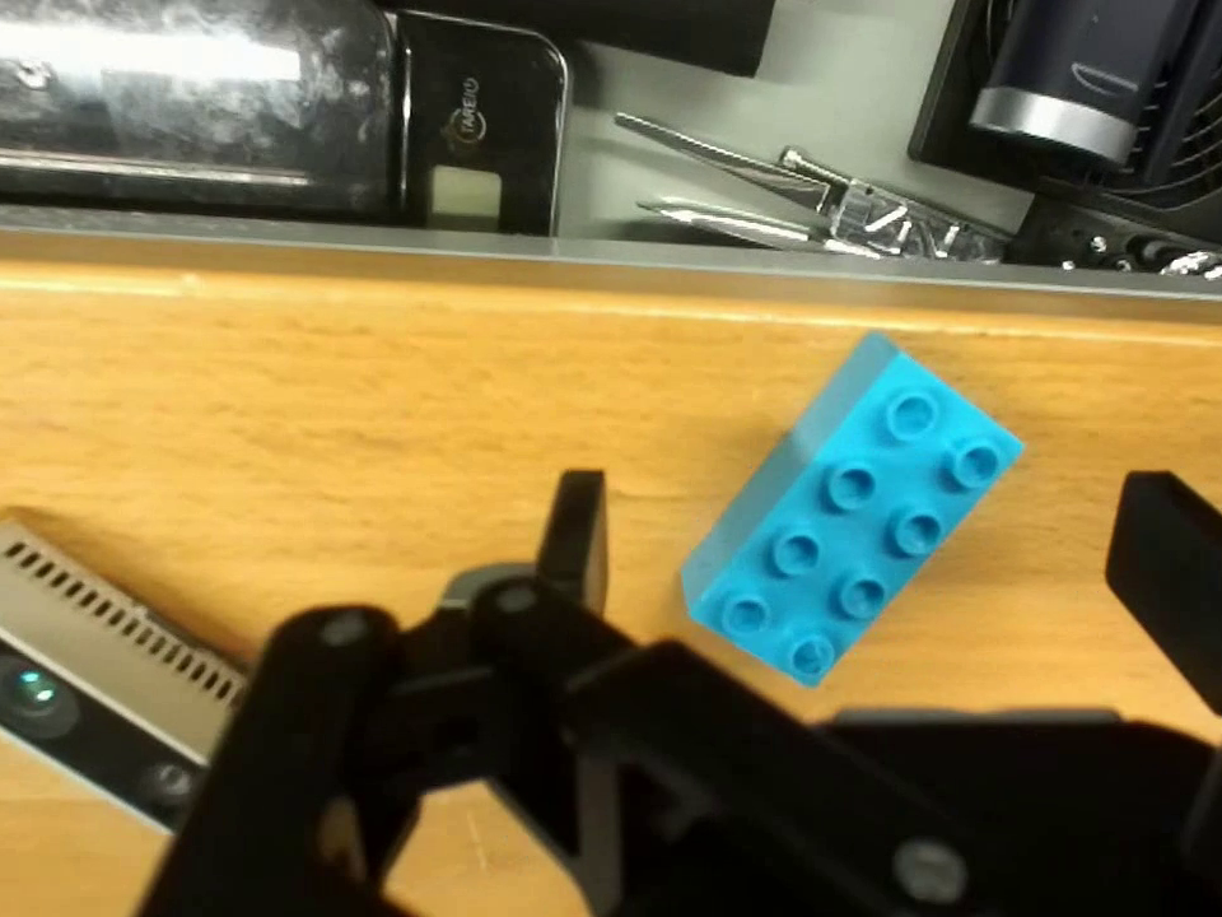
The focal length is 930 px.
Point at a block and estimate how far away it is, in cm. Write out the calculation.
Position in the image: (857, 524)
Opposite edges: (739, 648), (949, 387)
Size in the image = sqrt((949 - 739)**2 + (648 - 387)**2) = 335 px
True size ~ 6.9 cm
Depth = focal length * true size / size in the image = 930 * 6.9 / 335 = 19.2 cm
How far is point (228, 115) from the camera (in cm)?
29.0
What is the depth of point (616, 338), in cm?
18.5
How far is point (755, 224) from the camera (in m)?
0.32
